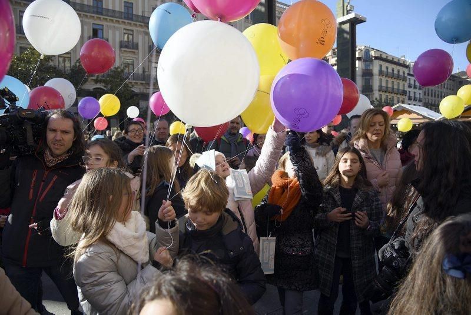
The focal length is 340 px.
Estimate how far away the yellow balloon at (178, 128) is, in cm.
714.1
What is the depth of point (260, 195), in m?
3.182
